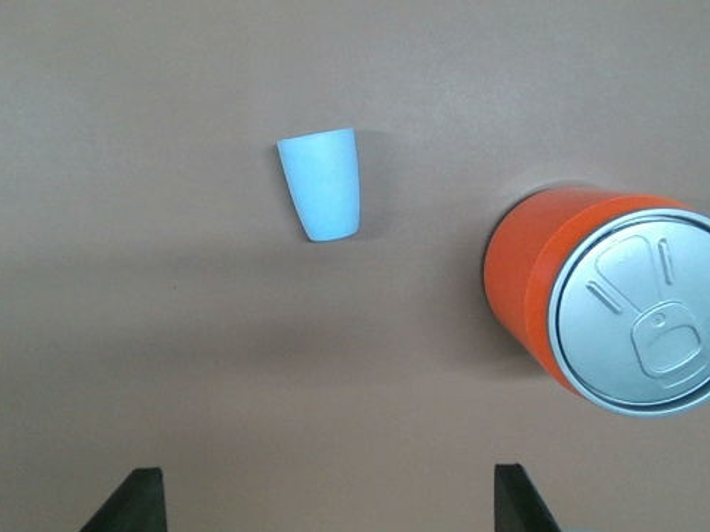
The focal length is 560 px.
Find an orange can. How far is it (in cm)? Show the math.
Position in the image: (632, 294)
Endpoints: (571, 390), (671, 199)
Size in the image = √((671 − 571)² + (390 − 199)²) = 216 px
Physical size ≈ 16.4 cm
Distance from the camera = focal length × physical size / size in the image = 560 × 16.4 / 216 = 42.5 cm
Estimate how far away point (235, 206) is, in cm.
61.4
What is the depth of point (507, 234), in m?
0.56
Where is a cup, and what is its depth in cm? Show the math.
Position in the image: (320, 161)
Endpoints: (314, 133), (336, 240)
Size in the image = √((336 − 314)² + (240 − 133)²) = 109 px
Physical size ≈ 10.9 cm
Distance from the camera = focal length × physical size / size in the image = 560 × 10.9 / 109 = 56.0 cm
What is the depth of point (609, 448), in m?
0.66
